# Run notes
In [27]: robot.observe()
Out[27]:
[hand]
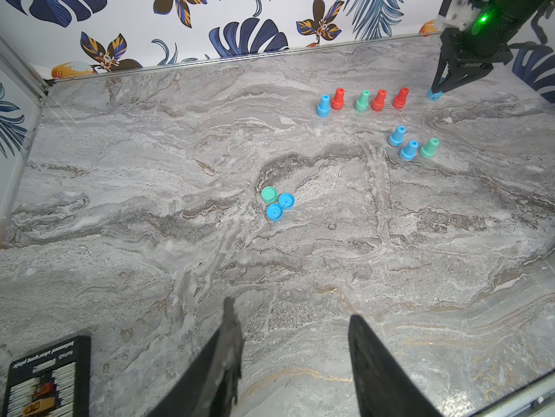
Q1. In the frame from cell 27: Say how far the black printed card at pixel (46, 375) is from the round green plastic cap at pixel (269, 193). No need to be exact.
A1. 32 centimetres

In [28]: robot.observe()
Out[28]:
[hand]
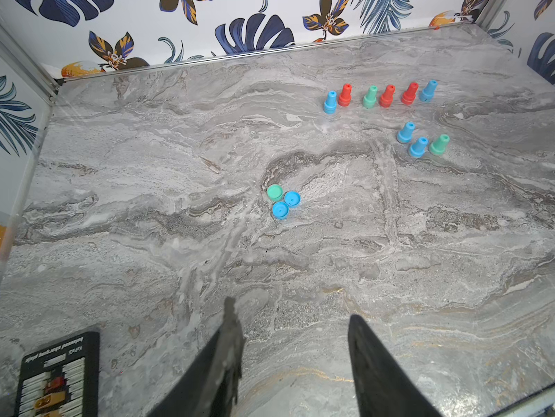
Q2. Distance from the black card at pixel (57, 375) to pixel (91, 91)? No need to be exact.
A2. 50 centimetres

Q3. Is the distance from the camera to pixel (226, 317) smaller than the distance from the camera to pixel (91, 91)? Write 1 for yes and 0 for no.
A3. 1

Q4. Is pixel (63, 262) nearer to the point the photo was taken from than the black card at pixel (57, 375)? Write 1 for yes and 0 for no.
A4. 0

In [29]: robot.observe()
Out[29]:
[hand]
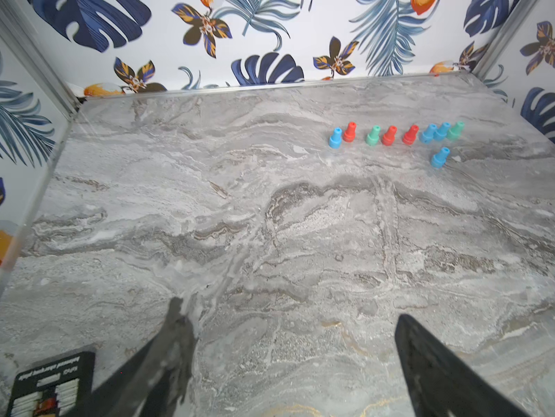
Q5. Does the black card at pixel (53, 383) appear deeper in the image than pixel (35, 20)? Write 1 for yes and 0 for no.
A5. 0

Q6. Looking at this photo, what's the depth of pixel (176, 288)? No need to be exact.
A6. 35 centimetres

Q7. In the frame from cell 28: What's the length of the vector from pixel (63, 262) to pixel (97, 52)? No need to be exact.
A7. 45 centimetres

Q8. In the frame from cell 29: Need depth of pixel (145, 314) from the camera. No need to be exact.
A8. 33 centimetres

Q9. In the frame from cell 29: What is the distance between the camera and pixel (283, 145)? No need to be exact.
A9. 50 centimetres

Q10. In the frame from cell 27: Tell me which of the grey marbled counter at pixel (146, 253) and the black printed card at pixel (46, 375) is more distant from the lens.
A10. The grey marbled counter

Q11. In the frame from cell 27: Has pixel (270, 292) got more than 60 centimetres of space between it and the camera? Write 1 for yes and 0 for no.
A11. 0

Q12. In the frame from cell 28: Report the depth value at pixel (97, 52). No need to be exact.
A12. 54 centimetres

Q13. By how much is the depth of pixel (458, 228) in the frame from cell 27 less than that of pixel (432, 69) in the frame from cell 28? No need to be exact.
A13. 17 centimetres

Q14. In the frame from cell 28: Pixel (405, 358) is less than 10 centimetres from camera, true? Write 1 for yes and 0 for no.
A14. 0

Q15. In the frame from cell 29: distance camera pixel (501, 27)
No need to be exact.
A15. 64 centimetres

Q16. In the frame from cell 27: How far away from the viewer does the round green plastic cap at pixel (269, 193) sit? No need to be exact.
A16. 39 centimetres

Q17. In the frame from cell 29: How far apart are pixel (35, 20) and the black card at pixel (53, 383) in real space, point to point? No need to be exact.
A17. 60 centimetres

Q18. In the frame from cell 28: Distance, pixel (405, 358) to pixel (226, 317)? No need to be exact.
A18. 23 centimetres

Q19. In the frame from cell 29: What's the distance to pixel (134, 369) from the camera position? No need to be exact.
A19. 7 centimetres

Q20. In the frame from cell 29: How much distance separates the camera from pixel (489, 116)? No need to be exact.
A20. 57 centimetres

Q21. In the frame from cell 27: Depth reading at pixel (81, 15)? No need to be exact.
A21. 48 centimetres

